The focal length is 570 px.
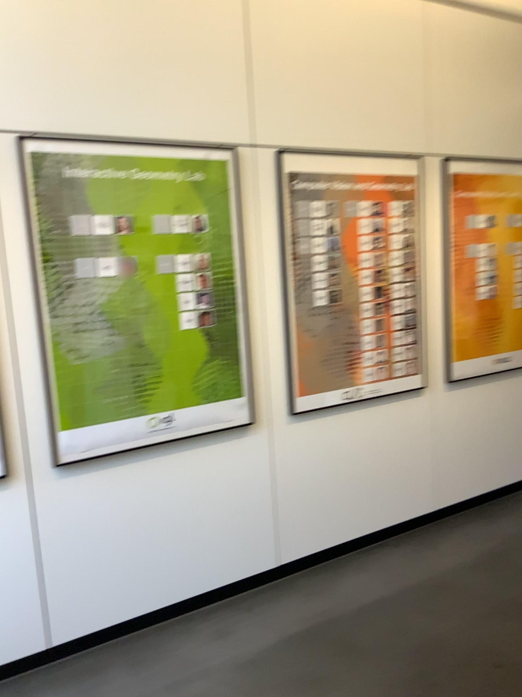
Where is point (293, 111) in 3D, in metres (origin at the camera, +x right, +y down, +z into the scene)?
(0.16, -1.10, 2.75)

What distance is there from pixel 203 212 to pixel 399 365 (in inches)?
55.6

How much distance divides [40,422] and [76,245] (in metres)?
0.72

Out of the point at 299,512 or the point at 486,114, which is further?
the point at 486,114

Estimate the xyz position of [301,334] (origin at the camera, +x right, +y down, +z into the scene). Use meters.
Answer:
(0.21, -0.03, 2.87)

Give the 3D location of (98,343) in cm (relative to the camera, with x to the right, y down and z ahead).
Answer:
(-67, 1, 237)

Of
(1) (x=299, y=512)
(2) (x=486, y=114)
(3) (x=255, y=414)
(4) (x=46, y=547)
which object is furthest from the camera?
(2) (x=486, y=114)

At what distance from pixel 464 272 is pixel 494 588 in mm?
1709

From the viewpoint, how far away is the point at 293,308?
2.84 metres

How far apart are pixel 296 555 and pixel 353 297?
138 cm

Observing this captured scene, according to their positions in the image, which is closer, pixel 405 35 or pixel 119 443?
pixel 119 443

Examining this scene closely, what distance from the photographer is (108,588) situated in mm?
2504

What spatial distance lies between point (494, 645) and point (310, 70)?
2669 millimetres

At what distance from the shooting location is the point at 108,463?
2.45m

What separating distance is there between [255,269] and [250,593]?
157cm

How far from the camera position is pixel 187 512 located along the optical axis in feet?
8.73

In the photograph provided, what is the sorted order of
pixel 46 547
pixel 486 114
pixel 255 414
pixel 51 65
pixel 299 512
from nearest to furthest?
pixel 51 65 → pixel 46 547 → pixel 255 414 → pixel 299 512 → pixel 486 114

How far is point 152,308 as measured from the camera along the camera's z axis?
8.07ft

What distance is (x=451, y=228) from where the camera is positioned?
10.9 feet

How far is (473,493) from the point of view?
3.66 meters

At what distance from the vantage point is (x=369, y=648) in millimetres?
2342

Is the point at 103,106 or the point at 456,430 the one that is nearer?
the point at 103,106

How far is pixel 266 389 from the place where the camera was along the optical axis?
9.22ft
